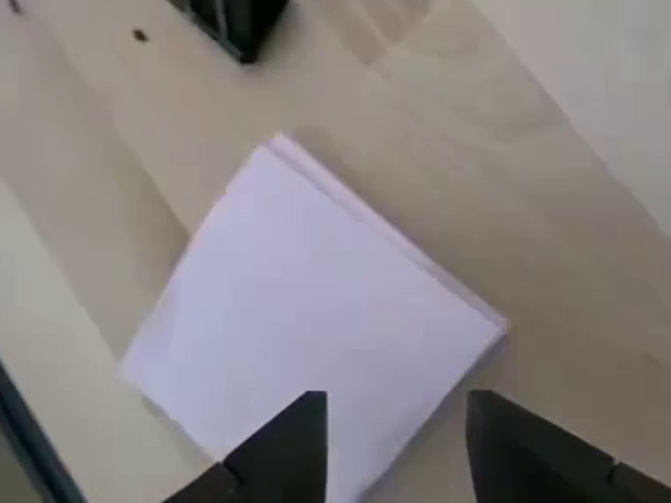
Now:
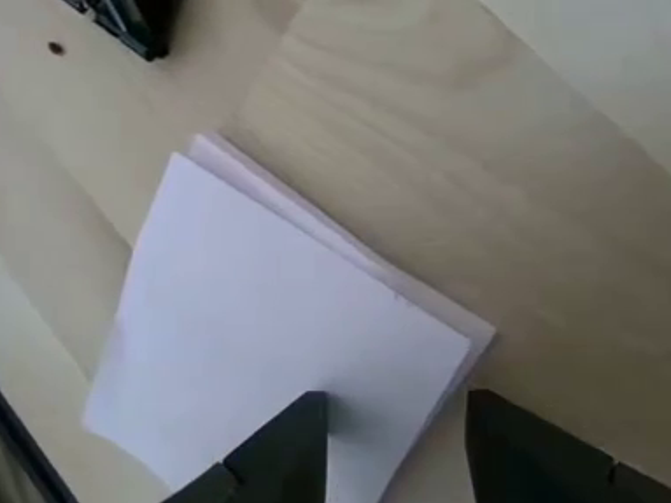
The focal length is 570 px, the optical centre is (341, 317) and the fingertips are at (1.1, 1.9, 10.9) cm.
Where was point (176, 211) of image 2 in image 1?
[249, 196]
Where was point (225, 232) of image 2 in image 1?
[294, 219]
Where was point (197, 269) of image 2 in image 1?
[259, 248]
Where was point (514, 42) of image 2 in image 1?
[555, 111]
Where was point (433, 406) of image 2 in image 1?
[448, 387]
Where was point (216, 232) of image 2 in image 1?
[285, 218]
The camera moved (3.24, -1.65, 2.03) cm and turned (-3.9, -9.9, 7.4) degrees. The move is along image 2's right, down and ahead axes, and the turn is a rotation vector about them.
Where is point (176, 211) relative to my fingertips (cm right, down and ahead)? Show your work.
Same point in image 1: (249, 196)
Lens distortion: small
Corrected for the turn = (249, 196) rotated by (3.9, 9.9, -7.4) degrees = (330, 164)
Disparity in x = 330 - 176 = 154 px
Pixels from centre = 330 - 341 = -11 px
Depth = (focal length × move right - pixels from centre × move ahead) / disparity = (570 × 3.24 - (-11) × 2.03) / 154 = (1846.8 - (-22.33)) / 154 = 1869.13 / 154 = 12.1 cm
Right of the camera = (x - centre x) × depth / focal length = (176 - 341) × 12.1 / 570 = -3.5 cm
Down from the camera = (y - centre y) × depth / focal length = (211 - 317) × 12.1 / 570 = -2.3 cm
From the fingertips = (right, down, depth) - fingertips = (-3.5, -2.3, 12.1) - (1.1, 1.9, 10.9) = (-4.6, -4.2, 1.2) cm
Between the fingers? no
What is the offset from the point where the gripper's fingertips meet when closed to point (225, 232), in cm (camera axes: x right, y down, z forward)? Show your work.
Same point in image 1: (294, 219)
Lens distortion: small
Corrected for the turn = (294, 219) rotated by (3.9, 9.9, -7.4) degrees = (378, 179)
Disparity in x = 378 - 225 = 153 px
Pixels from centre = 378 - 341 = 37 px
Depth = (focal length × move right - pixels from centre × move ahead) / disparity = (570 × 3.24 - 37 × 2.03) / 153 = (1846.8 - 75.11) / 153 = 1771.69 / 153 = 11.6 cm
Right of the camera = (x - centre x) × depth / focal length = (225 - 341) × 11.6 / 570 = -2.4 cm
Down from the camera = (y - centre y) × depth / focal length = (232 - 317) × 11.6 / 570 = -1.7 cm
From the fingertips = (right, down, depth) - fingertips = (-2.4, -1.7, 11.6) - (1.1, 1.9, 10.9) = (-3.5, -3.6, 0.7) cm
Between the fingers? no
